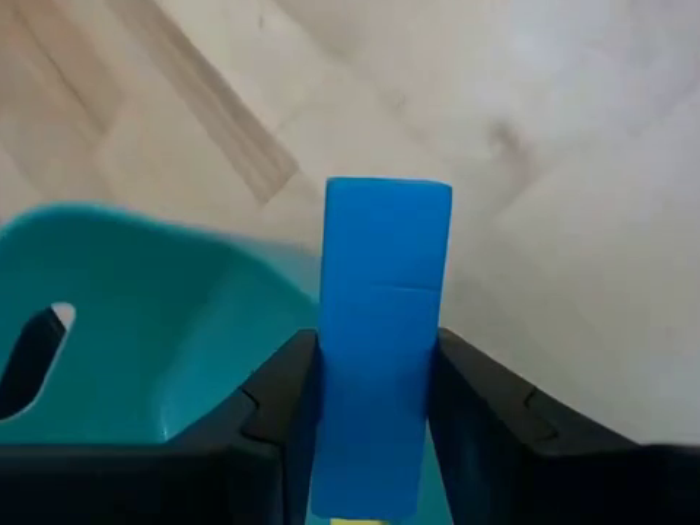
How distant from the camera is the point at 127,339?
213 millimetres

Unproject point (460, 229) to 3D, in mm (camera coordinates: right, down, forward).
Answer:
(46, -14, 202)

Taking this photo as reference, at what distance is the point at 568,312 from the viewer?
0.192m

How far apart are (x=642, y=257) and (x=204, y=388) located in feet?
0.702

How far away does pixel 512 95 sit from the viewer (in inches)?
7.46

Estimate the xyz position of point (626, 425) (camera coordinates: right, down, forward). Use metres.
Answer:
(0.108, 0.064, 0.189)

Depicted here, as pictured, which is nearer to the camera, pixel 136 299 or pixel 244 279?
pixel 136 299

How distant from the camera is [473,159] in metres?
0.197

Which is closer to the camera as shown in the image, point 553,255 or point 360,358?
point 360,358

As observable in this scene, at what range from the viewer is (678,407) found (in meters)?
0.182

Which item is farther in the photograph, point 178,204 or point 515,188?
point 178,204

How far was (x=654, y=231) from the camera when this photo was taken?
0.586 ft

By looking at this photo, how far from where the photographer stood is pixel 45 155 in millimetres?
280

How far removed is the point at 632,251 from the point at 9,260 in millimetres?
213

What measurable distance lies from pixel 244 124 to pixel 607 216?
165 millimetres

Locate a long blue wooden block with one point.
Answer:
[378,328]

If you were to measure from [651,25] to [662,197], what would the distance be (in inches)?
2.40

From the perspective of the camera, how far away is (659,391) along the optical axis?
7.24 inches
